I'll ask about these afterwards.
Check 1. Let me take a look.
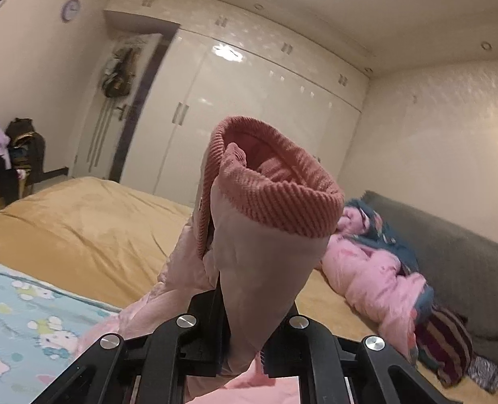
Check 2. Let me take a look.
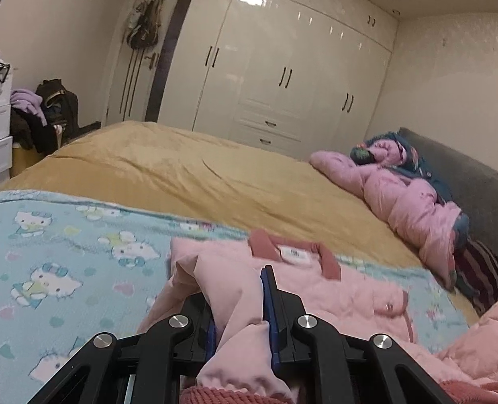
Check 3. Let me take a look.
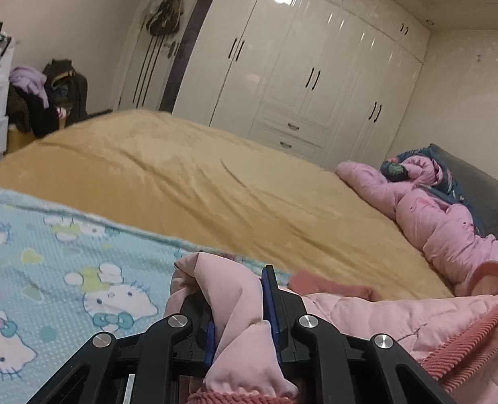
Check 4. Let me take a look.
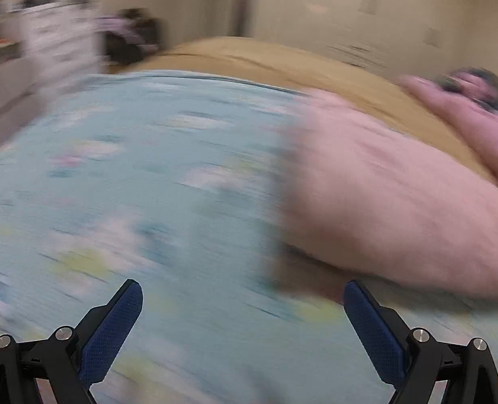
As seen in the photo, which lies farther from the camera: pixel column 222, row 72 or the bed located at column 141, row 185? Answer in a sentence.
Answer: The more distant is pixel column 222, row 72.
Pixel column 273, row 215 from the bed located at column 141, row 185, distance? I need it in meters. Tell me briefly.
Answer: approx 0.15 m
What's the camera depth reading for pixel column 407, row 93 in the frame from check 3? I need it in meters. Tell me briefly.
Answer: Around 2.23 m.
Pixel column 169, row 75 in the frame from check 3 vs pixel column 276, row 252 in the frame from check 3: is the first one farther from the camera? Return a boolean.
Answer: True
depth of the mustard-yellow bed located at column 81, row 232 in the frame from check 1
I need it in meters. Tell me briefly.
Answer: Maybe 0.72 m.
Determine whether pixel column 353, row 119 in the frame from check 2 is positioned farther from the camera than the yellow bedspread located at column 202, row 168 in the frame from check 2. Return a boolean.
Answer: True
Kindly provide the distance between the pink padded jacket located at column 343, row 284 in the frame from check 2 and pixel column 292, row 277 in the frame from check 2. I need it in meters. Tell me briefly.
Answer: Just about 0.11 m.
